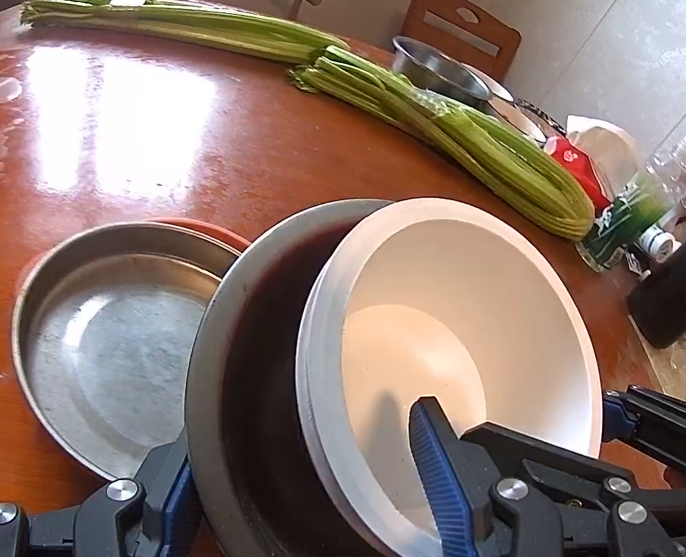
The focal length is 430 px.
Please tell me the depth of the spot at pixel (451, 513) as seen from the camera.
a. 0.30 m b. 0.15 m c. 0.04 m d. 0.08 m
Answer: d
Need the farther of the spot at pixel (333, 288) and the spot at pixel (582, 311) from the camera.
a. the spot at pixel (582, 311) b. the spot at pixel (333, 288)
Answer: a
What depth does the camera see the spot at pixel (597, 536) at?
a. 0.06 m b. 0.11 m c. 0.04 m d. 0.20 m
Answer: a
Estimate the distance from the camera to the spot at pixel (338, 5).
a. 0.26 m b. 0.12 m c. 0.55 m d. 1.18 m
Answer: d
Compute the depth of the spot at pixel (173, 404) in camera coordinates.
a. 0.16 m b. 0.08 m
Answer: a
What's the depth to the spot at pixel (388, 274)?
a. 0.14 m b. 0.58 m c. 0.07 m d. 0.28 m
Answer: a
